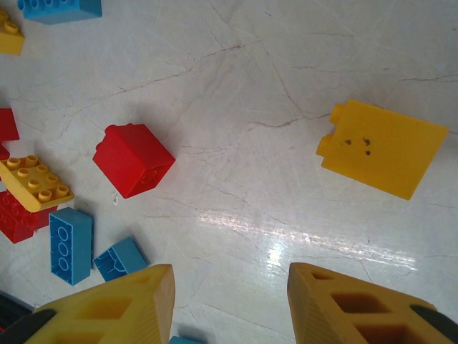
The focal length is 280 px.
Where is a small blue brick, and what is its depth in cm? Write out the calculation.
Position in the image: (70, 226)
Edges: (71, 208), (71, 284)
Apparent size = 284 - 208 = 76 px
Physical size ≈ 7.0 cm
Distance from the camera = focal length * physical size / apparent size = 280 * 7.0 / 76 = 25.8 cm
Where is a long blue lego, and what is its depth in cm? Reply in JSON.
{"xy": [48, 12], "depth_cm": 20.3}
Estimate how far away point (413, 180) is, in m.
0.11
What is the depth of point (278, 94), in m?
0.16
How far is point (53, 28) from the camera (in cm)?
23.2
